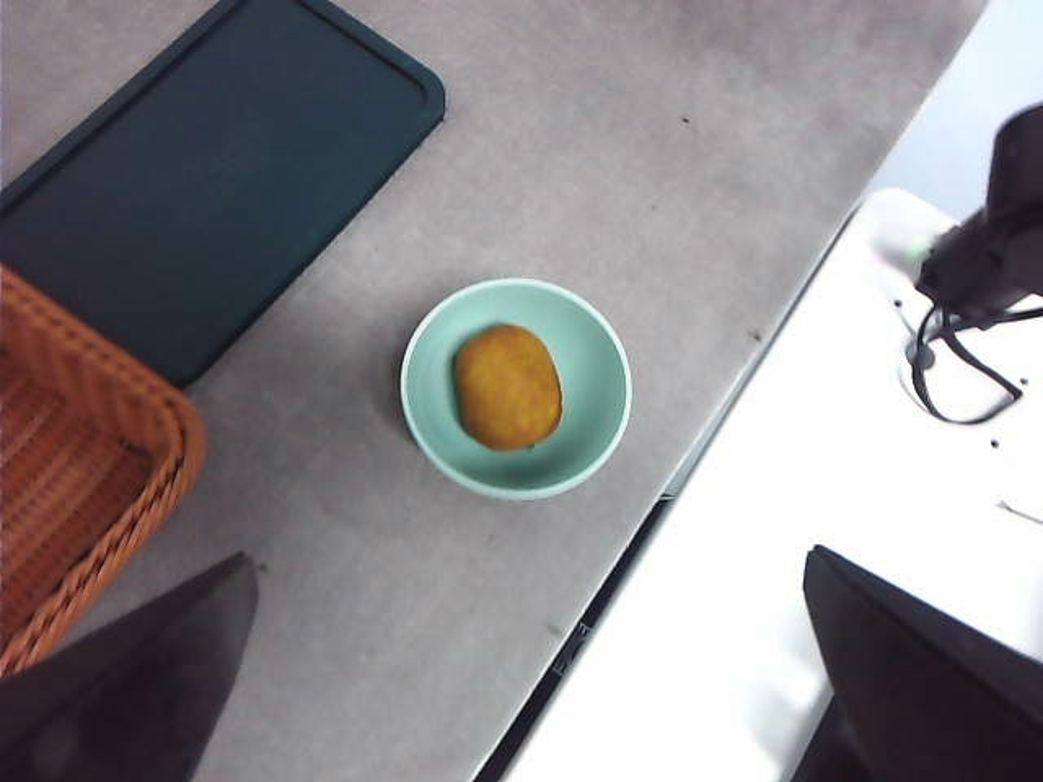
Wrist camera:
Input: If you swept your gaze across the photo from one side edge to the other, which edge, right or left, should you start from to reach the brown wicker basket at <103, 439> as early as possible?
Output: Left.
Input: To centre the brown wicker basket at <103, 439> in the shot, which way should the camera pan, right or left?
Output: Left.
